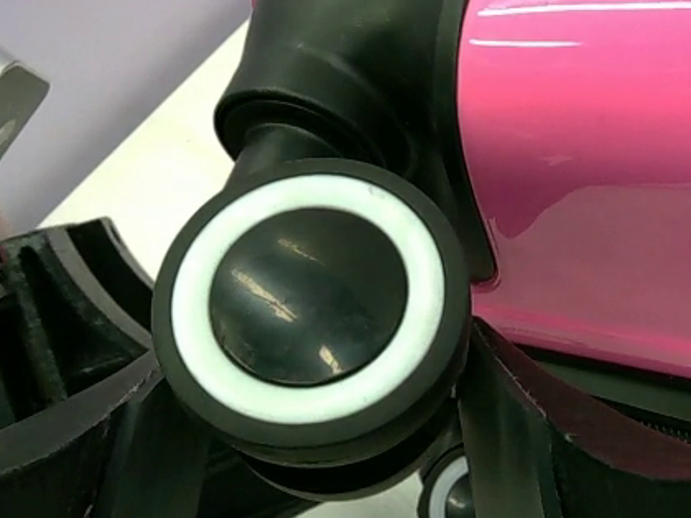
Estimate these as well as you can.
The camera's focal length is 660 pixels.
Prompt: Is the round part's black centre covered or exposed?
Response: The black centre is exposed, with nothing covering it.

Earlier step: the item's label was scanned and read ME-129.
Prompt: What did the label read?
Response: ME-129

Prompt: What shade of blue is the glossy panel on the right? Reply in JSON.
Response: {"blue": false, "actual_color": "pink"}

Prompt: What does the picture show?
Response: A close-up of a round black part with a white ring, held near dark gripper fingers, beside a glossy pink object with black trim.

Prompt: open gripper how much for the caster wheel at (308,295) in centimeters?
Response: 4.9

